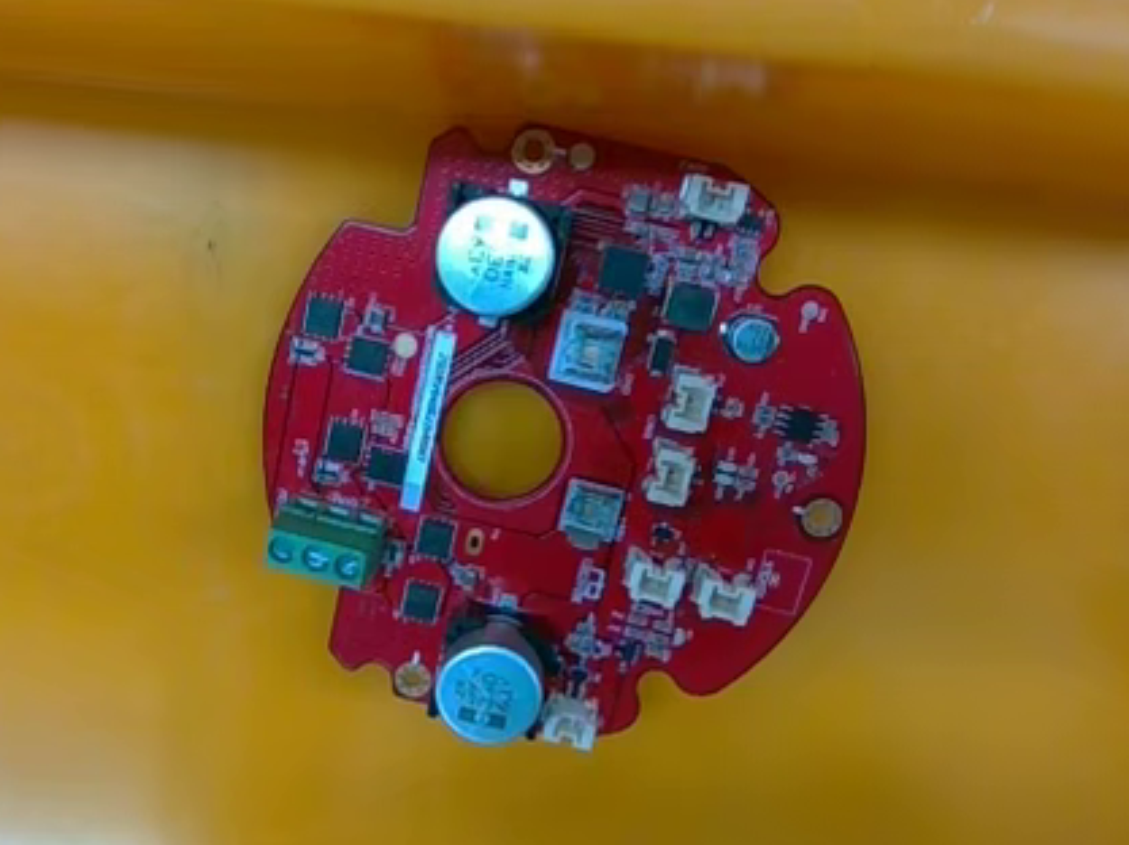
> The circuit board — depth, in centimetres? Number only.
16.2
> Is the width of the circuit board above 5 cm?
Yes.
